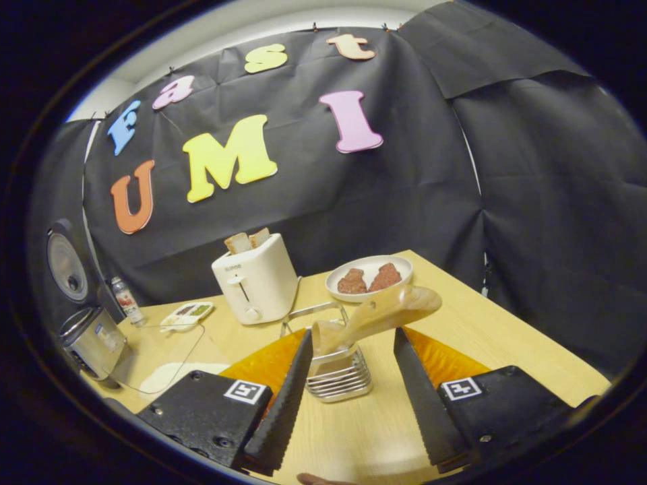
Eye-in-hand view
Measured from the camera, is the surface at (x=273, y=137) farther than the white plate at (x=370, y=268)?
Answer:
yes
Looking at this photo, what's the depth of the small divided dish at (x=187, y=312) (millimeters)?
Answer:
489 millimeters
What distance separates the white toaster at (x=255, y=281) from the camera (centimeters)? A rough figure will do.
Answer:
37 centimeters
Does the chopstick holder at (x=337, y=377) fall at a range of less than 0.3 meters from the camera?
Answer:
yes
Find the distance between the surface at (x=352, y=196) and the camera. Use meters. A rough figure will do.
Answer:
0.68 meters
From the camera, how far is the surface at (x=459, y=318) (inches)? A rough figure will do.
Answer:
10 inches
